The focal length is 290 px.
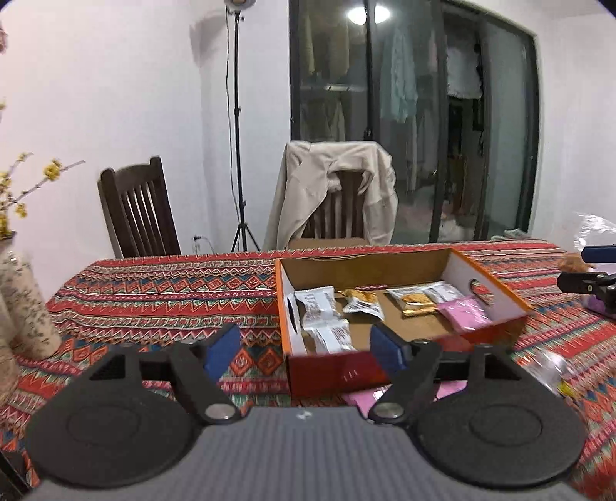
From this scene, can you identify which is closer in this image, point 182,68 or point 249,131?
point 182,68

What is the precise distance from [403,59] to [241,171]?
1.758m

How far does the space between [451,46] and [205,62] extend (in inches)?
94.06

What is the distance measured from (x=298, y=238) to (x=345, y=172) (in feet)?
1.196

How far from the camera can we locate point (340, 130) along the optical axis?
81.51 inches

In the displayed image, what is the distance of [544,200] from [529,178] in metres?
0.262

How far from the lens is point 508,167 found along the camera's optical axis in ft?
6.597

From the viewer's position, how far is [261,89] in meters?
1.582

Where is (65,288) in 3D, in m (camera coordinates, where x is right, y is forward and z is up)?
(-0.519, 0.457, -0.069)

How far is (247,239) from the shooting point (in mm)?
1827

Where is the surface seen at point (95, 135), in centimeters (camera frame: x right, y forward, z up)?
(-58.0, 58.3, 33.4)

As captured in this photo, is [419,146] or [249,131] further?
[419,146]

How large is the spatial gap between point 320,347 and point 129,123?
0.936m

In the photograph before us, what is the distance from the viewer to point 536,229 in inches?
82.33

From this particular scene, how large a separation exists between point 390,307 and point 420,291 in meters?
0.069

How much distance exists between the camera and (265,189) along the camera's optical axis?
181.5 centimetres

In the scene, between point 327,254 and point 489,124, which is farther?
point 489,124

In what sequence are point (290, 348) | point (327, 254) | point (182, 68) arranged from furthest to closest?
point (182, 68)
point (327, 254)
point (290, 348)

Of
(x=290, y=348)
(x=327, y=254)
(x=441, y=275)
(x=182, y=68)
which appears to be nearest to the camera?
(x=290, y=348)

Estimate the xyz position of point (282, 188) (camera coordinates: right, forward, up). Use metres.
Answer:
(-0.104, 1.248, 0.302)

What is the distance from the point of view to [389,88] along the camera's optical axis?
82.93 inches

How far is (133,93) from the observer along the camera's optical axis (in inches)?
29.63

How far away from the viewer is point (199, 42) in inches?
53.77
